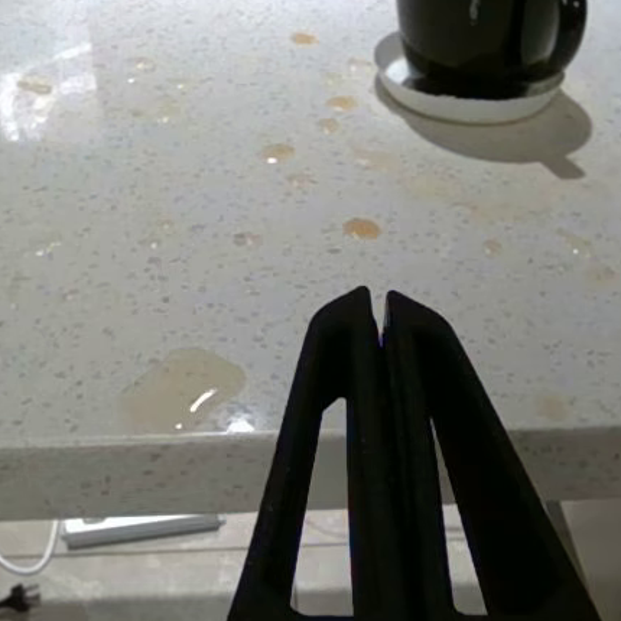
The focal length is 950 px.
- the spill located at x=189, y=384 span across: 4.1 cm.
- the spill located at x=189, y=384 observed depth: 33.5 cm.
